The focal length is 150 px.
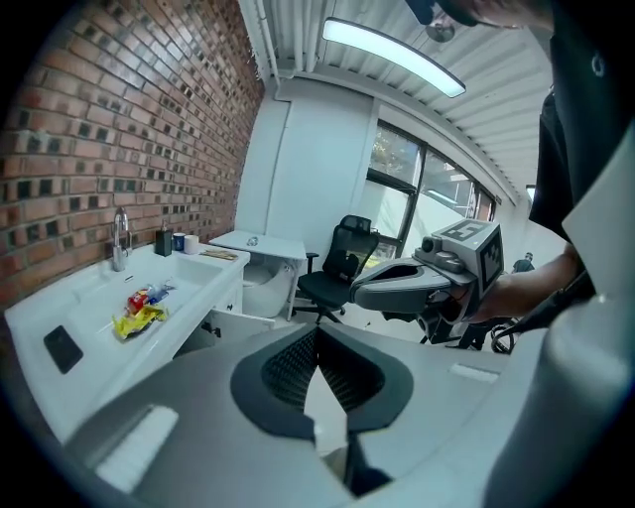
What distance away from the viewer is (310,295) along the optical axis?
1.289 m

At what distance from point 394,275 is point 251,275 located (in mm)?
1372

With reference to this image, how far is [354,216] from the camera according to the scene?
155.1cm

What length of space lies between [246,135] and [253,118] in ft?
0.794

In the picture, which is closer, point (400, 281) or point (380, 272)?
point (400, 281)

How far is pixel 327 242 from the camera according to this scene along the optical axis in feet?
5.785

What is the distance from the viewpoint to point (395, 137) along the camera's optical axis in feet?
5.884

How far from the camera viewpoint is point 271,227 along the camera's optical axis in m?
1.668

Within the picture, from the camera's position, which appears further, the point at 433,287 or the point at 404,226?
the point at 404,226

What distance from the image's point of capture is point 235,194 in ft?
4.828

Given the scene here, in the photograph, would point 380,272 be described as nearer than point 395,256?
Yes

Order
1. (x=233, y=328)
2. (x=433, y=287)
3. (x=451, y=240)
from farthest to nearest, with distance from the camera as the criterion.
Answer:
(x=233, y=328), (x=451, y=240), (x=433, y=287)

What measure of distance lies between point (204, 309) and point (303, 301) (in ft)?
4.928

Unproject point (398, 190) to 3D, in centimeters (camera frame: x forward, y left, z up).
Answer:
(202.4, -122.1, 93.5)

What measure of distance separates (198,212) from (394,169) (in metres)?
2.462

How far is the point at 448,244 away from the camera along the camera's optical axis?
0.149 m

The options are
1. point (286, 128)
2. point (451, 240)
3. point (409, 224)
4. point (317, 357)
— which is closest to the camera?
point (317, 357)

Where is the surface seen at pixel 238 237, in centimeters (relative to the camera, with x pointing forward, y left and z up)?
(135.7, 77.2, 14.5)

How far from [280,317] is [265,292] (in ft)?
1.369

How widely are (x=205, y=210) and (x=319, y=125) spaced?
148.3 centimetres

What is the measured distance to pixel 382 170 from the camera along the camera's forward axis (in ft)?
6.307

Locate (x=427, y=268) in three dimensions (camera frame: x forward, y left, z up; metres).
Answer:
(0.159, -0.133, -0.020)

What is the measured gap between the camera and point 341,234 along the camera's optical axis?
5.419 ft
